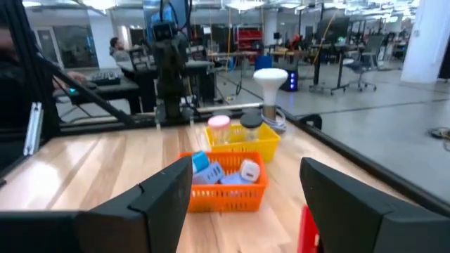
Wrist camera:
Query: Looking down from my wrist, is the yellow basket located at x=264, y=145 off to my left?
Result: nope
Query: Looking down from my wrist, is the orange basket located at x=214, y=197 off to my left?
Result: yep
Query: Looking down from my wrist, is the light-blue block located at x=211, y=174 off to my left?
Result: yep
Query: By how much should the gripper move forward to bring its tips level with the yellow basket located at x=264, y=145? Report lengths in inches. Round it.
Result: Around 14 in forward.
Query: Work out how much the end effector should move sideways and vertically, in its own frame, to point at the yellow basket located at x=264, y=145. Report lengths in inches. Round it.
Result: It's 3 in right and 6 in down in the gripper's frame.
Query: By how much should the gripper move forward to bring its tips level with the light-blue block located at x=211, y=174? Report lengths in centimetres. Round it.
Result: 24 cm from the fingertips.
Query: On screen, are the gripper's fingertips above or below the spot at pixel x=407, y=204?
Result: In the photo, the gripper's fingertips are above the spot at pixel x=407, y=204.
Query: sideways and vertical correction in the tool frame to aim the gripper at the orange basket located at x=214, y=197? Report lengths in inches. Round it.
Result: You'd move 1 in left and 7 in down.
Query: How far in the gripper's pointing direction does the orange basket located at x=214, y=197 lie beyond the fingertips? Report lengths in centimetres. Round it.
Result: About 19 cm, forward only.
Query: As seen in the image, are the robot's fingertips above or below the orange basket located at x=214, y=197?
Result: In the image, the robot's fingertips are above the orange basket located at x=214, y=197.
